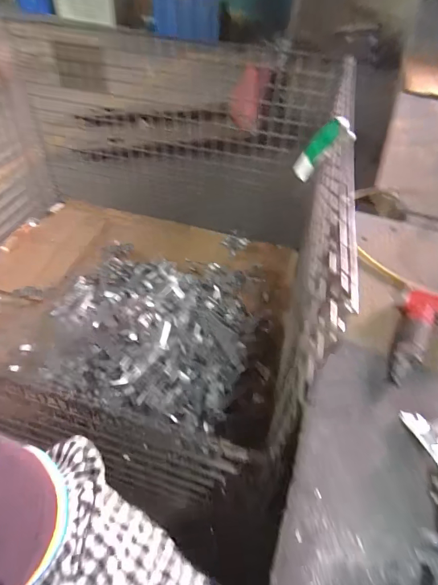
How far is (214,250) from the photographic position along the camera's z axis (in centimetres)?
148.1

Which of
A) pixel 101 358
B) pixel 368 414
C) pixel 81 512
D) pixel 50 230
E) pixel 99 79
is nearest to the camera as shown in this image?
pixel 81 512

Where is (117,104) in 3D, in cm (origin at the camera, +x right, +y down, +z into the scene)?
(-38.3, -71.1, 133.9)

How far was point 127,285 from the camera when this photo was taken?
1242 mm

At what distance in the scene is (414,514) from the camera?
0.423 meters

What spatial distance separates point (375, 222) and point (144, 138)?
1.074 m

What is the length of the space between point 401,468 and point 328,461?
85 mm

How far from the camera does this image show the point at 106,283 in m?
1.318

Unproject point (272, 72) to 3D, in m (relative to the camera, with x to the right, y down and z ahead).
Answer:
(0.170, -0.702, 1.140)

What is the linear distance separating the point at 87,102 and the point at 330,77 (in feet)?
2.902

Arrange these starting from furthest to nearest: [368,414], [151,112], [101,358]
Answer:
[151,112]
[101,358]
[368,414]

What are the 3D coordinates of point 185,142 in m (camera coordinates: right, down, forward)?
(-0.138, -0.612, 1.460)

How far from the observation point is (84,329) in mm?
1121

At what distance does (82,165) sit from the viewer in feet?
5.261

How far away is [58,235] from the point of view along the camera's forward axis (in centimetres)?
151.6

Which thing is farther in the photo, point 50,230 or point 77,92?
point 50,230

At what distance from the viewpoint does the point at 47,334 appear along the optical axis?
120.2cm

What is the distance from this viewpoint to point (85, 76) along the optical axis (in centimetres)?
124.3

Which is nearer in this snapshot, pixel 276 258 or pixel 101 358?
pixel 101 358

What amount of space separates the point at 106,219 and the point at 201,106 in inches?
25.15

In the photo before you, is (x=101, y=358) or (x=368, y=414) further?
(x=101, y=358)

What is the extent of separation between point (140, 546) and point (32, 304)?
1172 millimetres

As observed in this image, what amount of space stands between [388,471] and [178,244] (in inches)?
47.54
